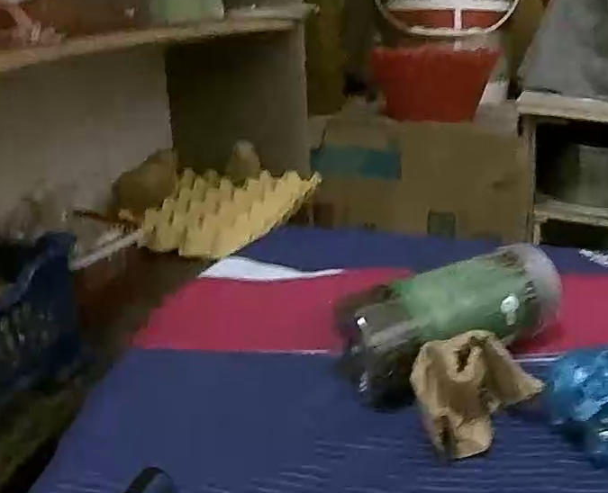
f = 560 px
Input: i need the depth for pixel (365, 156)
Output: Roughly 889 mm.
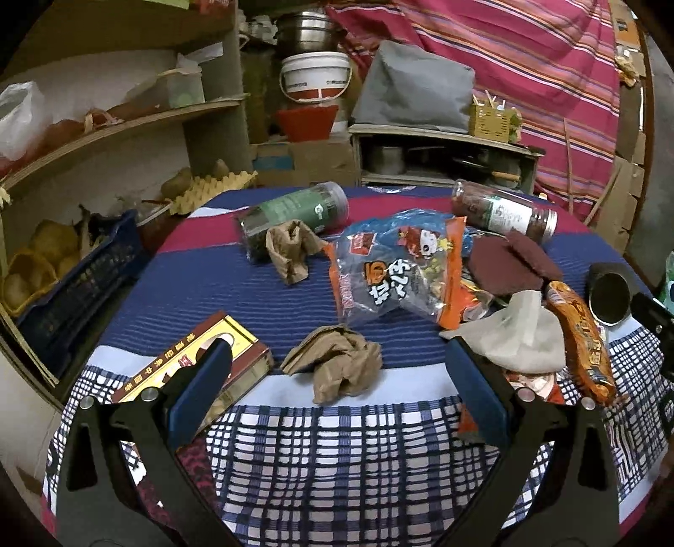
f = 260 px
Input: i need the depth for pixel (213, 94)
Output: Roughly 650 mm.
